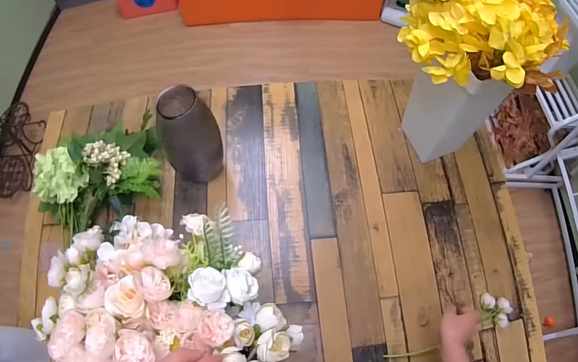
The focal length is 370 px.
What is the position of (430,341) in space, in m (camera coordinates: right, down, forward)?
(0.275, 0.318, 0.651)

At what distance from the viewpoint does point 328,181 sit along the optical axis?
0.811 metres

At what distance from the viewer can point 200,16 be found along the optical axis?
1.815 m

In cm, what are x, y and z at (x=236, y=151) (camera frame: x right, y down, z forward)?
(-11.8, -6.6, 84.0)

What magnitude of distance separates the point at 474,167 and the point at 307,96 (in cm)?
44.5

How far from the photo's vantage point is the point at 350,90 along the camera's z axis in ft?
2.971

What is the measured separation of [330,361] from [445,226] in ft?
1.232

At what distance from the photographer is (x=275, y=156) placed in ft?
2.734

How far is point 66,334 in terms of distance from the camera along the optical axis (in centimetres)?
28.9

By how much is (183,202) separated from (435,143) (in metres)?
0.555

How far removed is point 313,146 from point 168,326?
59.0cm

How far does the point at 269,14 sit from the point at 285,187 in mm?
1370

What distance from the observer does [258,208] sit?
2.570 ft

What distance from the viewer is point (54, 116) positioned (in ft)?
2.931

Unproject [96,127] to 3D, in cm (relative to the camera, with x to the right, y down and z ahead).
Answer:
(-50.0, -13.9, 87.0)

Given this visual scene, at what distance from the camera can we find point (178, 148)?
2.252 ft

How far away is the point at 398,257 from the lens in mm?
732
